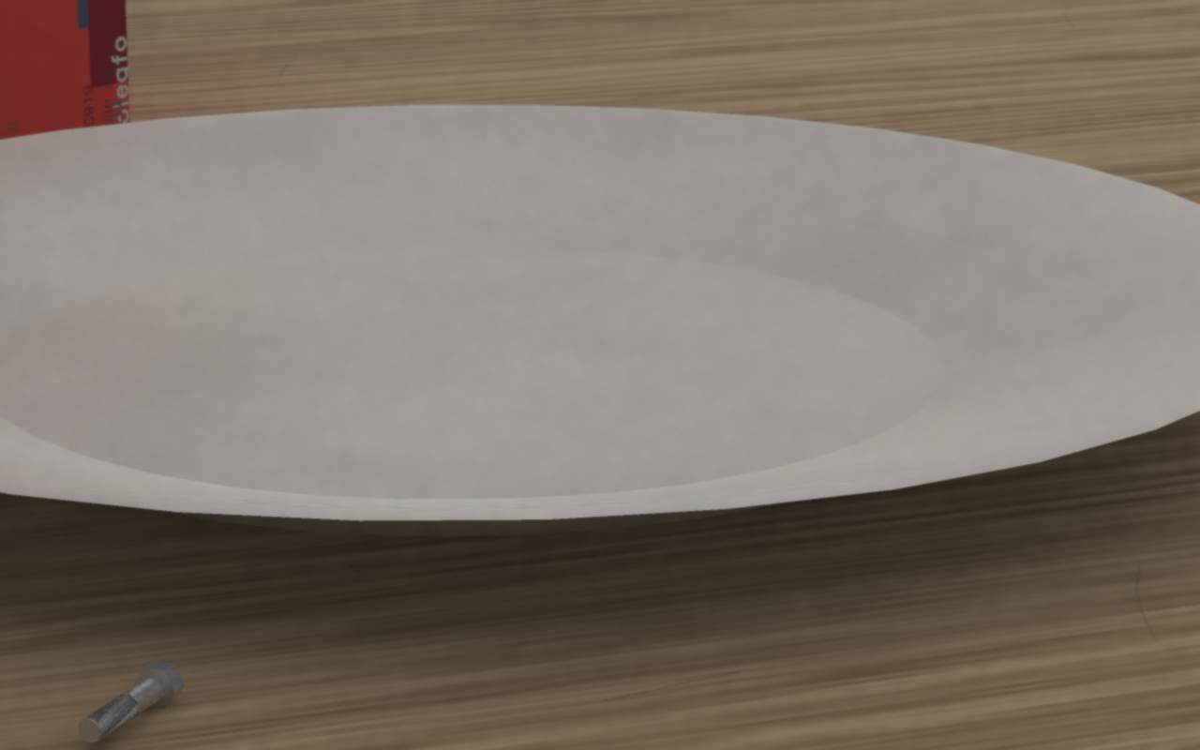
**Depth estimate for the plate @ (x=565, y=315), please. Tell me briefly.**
The depth is 22.9 in.

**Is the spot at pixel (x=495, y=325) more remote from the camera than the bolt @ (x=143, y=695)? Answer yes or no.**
yes

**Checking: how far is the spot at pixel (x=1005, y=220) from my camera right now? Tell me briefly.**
Estimated at 23.9 in.

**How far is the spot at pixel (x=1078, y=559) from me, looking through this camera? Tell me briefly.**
It's roughly 18.8 in from the lens.

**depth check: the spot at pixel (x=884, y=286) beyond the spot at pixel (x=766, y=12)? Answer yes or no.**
no

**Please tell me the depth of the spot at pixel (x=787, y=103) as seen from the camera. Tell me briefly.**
Estimated at 30.2 in.

